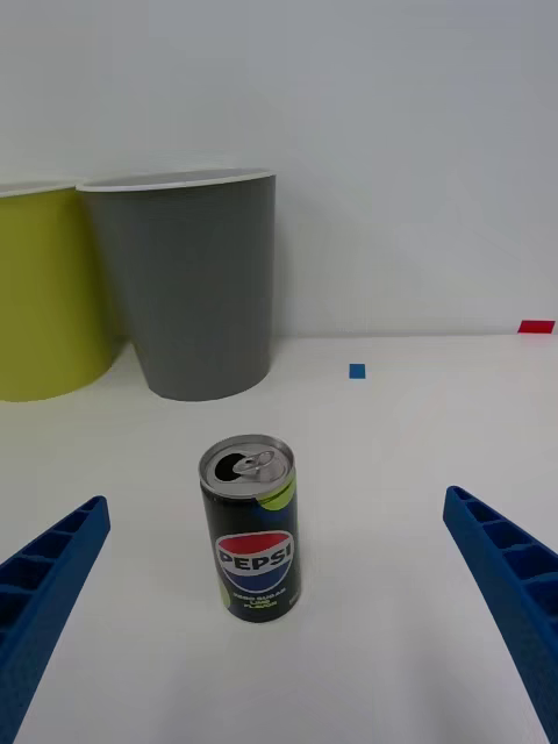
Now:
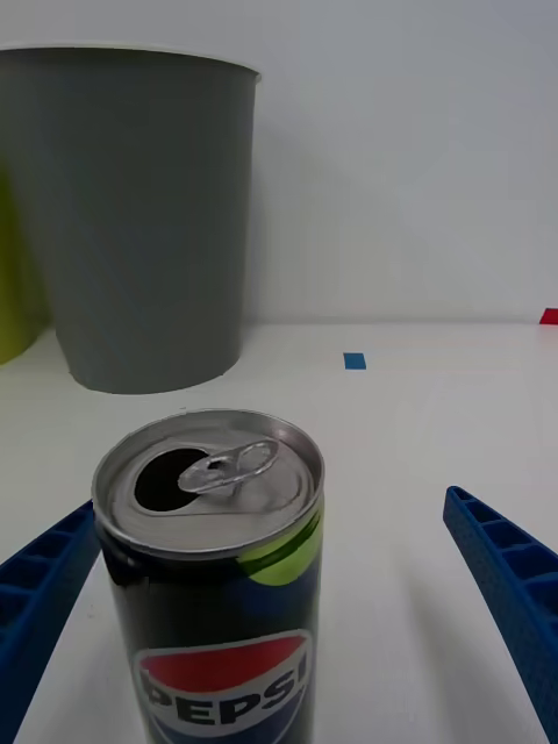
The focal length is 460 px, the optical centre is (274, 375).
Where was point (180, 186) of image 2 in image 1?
[224, 262]
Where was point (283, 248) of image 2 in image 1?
[302, 279]
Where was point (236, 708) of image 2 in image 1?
[259, 562]
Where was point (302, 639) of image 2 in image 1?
[287, 536]
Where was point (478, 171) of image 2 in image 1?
[457, 215]
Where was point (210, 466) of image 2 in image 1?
[246, 462]
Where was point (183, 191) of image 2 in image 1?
[225, 265]
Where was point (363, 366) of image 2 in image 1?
[363, 376]
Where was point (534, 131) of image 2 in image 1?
[501, 183]
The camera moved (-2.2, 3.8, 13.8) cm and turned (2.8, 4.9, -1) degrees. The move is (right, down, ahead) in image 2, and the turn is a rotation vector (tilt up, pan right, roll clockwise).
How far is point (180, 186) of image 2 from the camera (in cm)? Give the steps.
Same point in image 1: (224, 262)
Lens distortion: small
Corrected for the turn = (224, 262) rotated by (-2.8, -4.9, 1) degrees = (186, 283)
Parallax in y = 283 - 186 = 97 px
Pixels from centre = 283 - 375 = -92 px
Depth = (focal length * move down - pixels from centre * move ahead) / parallax = (460 * 3.8 - (-92) * 13.8) / 97 = (1748 - (-1269.6)) / 97 = 3017.6 / 97 = 31.1 cm
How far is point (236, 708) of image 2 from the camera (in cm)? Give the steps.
Same point in image 1: (259, 562)
Lens distortion: too large to triangulate
Estimated depth ~ 10.3 cm
